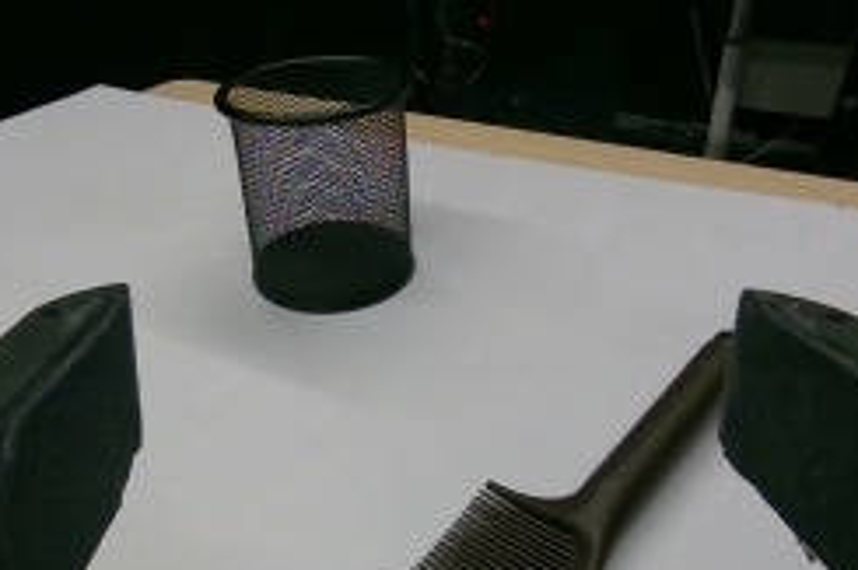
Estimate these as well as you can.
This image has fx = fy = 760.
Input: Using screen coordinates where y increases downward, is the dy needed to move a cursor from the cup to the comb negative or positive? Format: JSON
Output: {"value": "positive"}
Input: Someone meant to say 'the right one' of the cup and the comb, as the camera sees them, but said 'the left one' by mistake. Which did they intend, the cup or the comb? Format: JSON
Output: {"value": "the comb"}
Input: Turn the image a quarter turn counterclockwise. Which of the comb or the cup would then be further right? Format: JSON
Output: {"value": "the comb"}
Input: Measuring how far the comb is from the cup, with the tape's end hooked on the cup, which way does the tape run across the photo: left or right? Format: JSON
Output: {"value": "right"}
